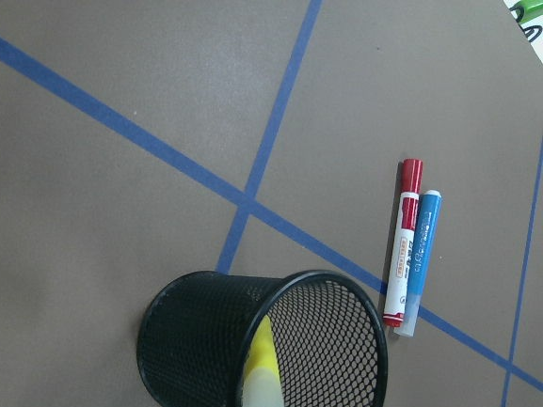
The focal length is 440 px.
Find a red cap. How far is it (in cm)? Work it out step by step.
Position in the image: (412, 164)
Edge pixels: (409, 191), (413, 159)
Size in the image = √((413 - 409)² + (191 - 159)²) = 32 px
Actual size ≈ 2.9 cm
Distance from the camera = focal length · actual size / size in the image = 440 · 2.9 / 32 = 39.9 cm
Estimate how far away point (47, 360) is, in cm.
20.9
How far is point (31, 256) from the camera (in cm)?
20.7
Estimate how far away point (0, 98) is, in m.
0.203
